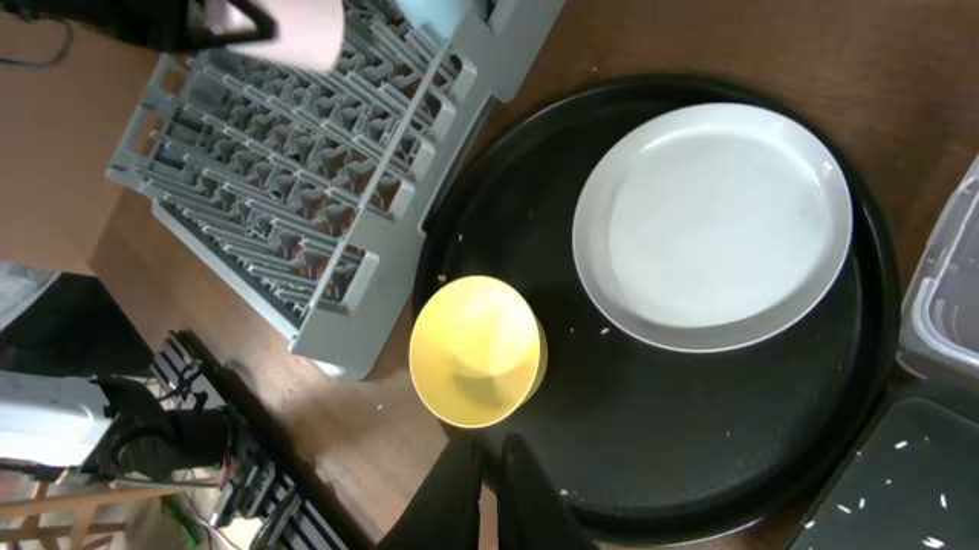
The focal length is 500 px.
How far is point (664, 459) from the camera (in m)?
0.355
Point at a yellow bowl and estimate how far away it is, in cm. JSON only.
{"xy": [478, 353], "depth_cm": 44.2}
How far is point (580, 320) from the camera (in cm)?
40.8
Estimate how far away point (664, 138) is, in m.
0.393
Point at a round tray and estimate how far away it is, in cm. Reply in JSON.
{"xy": [684, 442], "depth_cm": 35.1}
